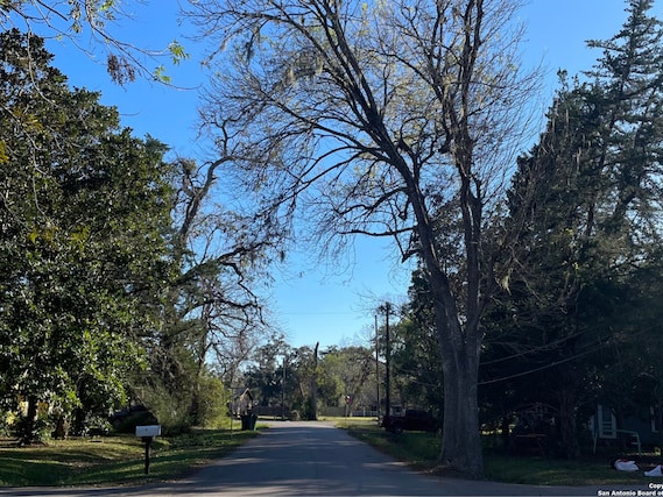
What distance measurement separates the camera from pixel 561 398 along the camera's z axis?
23053mm

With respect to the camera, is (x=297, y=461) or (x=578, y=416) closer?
(x=297, y=461)

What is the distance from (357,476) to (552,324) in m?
9.80

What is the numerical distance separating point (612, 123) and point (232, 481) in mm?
24328

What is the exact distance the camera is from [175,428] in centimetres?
3488

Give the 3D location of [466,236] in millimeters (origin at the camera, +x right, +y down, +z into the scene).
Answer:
(3737, -323, 17695)

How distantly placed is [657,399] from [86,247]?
1922 cm

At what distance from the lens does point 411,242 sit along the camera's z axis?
68.6 feet

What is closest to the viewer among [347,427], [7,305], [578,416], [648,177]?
[7,305]

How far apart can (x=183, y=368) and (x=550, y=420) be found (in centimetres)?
1805

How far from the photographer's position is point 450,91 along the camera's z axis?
17.8 m

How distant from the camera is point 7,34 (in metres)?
15.1

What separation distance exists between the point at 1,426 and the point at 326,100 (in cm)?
1613

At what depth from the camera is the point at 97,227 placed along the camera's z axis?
64.2 ft

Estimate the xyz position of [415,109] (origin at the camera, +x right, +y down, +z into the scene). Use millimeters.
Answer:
(2611, -4317, 19902)

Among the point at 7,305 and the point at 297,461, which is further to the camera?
the point at 297,461

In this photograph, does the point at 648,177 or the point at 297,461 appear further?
the point at 648,177

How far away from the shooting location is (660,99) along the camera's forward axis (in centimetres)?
3074

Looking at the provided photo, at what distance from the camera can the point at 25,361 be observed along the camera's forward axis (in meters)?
16.2

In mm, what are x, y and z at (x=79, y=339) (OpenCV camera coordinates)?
(-6684, 2413, 16887)

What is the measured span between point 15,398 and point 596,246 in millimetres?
19296

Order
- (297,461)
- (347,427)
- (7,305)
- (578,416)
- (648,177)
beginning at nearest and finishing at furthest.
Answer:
(7,305) < (297,461) < (578,416) < (648,177) < (347,427)

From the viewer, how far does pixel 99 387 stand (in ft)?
60.4
